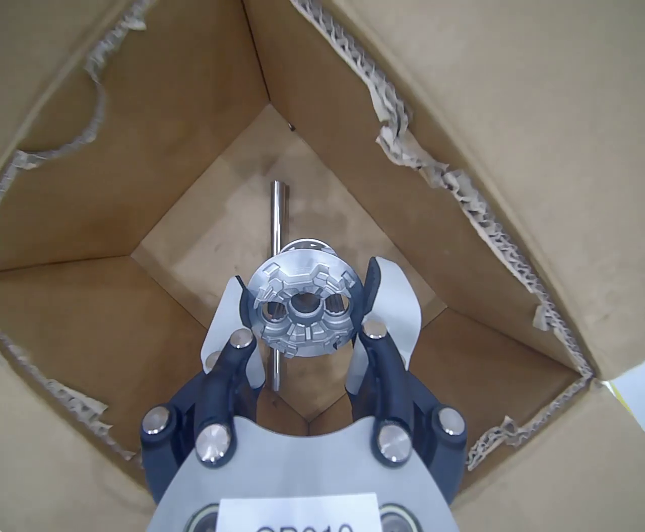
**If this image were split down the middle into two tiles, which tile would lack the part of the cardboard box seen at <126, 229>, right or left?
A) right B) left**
A

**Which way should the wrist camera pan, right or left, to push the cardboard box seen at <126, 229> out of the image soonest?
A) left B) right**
B

